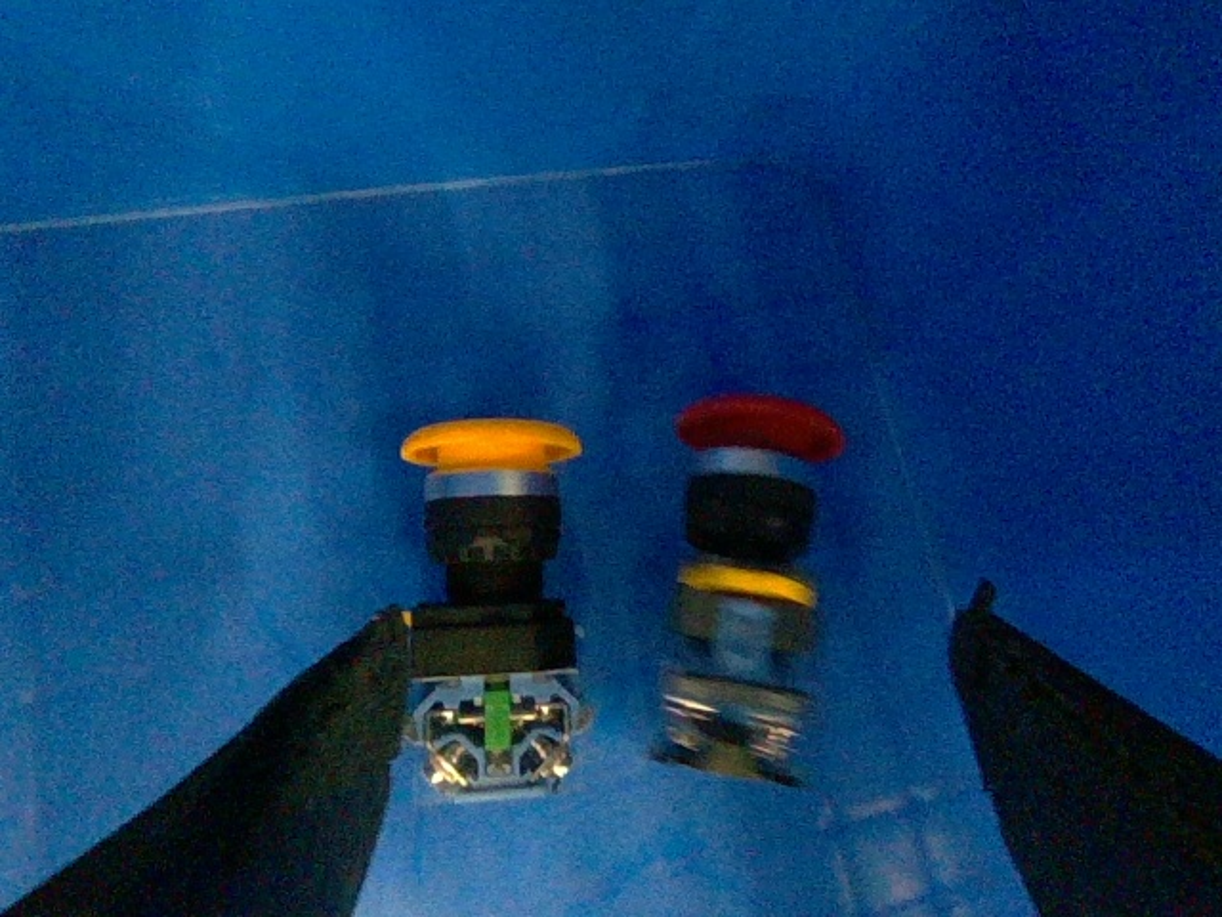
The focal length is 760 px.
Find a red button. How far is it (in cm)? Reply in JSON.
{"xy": [758, 430], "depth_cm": 17.4}
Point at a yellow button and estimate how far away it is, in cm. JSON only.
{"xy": [489, 446], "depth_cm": 16.4}
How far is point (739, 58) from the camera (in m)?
0.185
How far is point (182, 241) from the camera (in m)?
0.201
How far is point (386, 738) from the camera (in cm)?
9.5
